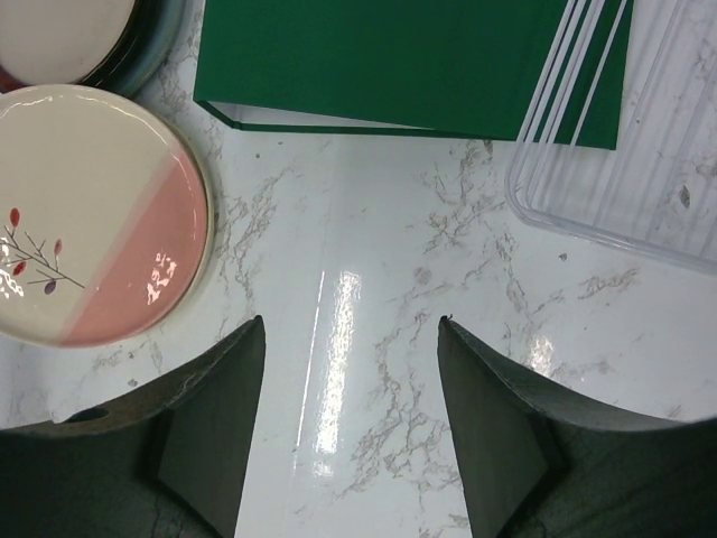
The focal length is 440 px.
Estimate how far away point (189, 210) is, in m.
0.362
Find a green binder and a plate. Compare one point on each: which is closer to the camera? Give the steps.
Green binder: at (417, 67), depth ≈ 28.9 cm
Plate: at (105, 215), depth ≈ 37.0 cm
Compare the depths: 28.9 < 37.0
Closer to the camera: green binder
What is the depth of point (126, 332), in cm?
37.3
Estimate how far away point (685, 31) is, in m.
0.278
